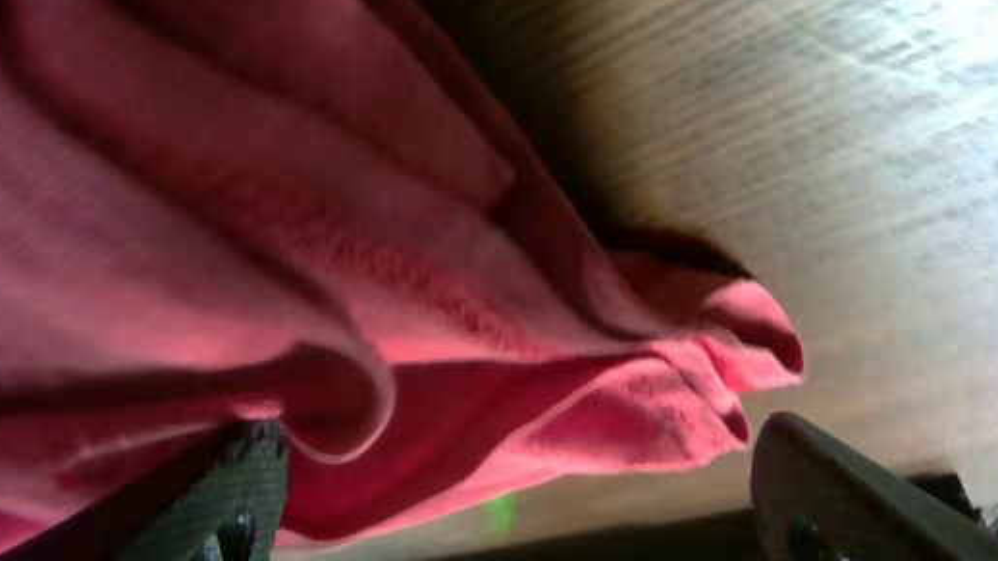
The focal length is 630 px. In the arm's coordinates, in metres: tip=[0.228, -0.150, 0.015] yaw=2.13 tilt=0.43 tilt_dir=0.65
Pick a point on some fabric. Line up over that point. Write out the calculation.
Fabric: at (245, 224)
Spot straight below the gripper: (516, 360)
Offset right in the picture ≈ -0.033 m
Offset up in the picture ≈ 0.036 m
Picture right, in the arm's axes = (cos(yaw), sin(yaw)) = (cos(2.13), sin(2.13)) = (-0.531, 0.848)
Picture up, in the arm's axes = (-sin(yaw), cos(yaw)) = (-0.848, -0.531)
Move = offset right · picture right + offset up · picture up = -0.033 · (-0.531, 0.848) + 0.036 · (-0.848, -0.531) = (-0.013, -0.047) m
Target = tip + move = (0.228, -0.150) + (-0.013, -0.047) = (0.215, -0.197) m
Distance to move = √((-0.013)² + (-0.047)²) = 0.049 m
Lined up already (within 0.02 m)? 0.049 ≥ 0.02, so no
